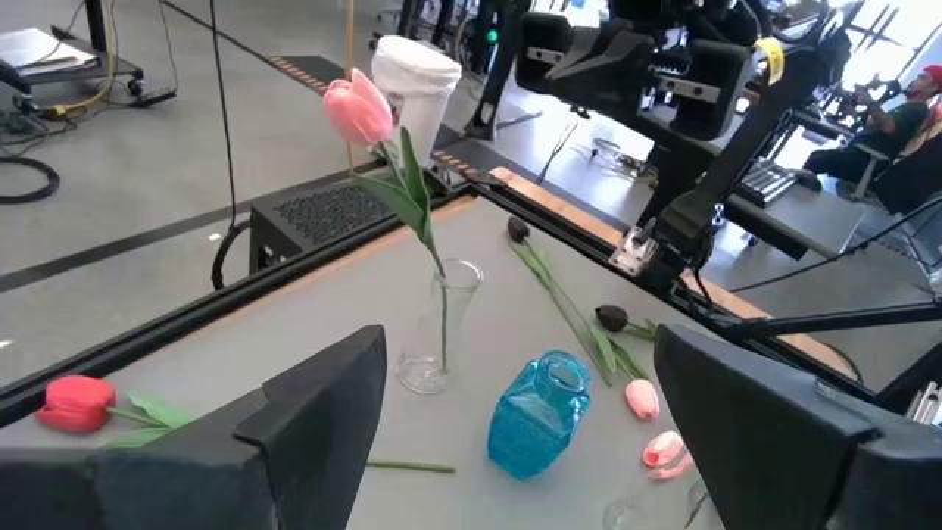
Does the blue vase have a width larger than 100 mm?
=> no
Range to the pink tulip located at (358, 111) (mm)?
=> The camera is 282 mm from the pink tulip located at (358, 111).
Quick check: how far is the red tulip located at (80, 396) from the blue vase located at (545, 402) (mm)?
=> Roughly 361 mm in a straight line.
